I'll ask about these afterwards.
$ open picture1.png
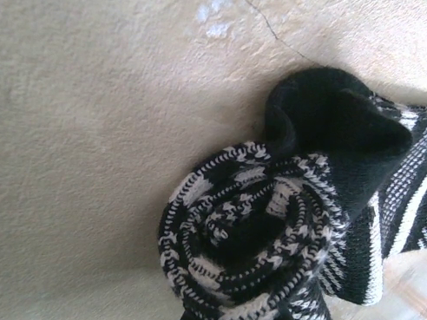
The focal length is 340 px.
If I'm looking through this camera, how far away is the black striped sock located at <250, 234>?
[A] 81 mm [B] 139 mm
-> [A] 81 mm
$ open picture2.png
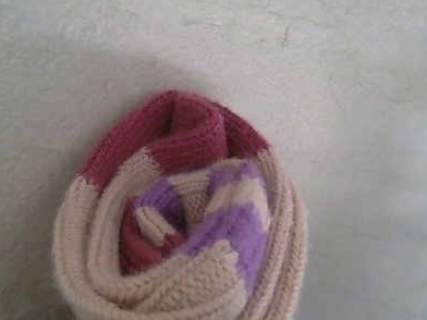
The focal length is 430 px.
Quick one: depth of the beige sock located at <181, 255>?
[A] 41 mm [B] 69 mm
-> [B] 69 mm
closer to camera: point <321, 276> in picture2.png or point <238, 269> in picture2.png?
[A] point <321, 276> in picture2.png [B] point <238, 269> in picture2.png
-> [B] point <238, 269> in picture2.png
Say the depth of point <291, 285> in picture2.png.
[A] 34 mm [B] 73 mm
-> [B] 73 mm
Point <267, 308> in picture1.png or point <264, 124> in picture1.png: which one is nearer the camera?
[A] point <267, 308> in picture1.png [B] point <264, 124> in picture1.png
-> [A] point <267, 308> in picture1.png
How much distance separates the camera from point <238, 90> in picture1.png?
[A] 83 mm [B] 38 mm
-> [A] 83 mm
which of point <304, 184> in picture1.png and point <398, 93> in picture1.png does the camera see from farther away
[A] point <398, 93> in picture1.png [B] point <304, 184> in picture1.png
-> [A] point <398, 93> in picture1.png
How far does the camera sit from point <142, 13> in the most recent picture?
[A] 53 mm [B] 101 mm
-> [B] 101 mm
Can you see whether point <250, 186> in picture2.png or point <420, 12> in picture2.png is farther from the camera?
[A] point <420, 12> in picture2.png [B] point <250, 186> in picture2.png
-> [A] point <420, 12> in picture2.png
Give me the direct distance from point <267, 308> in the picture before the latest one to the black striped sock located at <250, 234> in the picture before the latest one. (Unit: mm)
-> 20 mm
